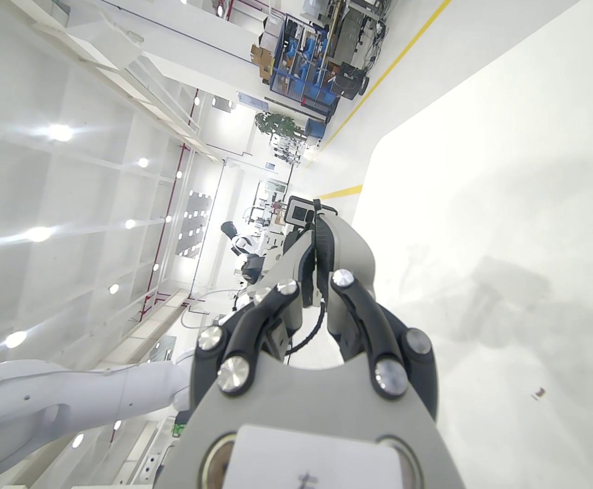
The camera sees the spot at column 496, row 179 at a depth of 0.8 feet.
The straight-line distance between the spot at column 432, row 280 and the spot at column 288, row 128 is 18.6 feet.
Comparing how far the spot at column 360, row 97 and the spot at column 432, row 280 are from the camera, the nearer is the spot at column 432, row 280.
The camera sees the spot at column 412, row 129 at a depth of 1.5 feet.
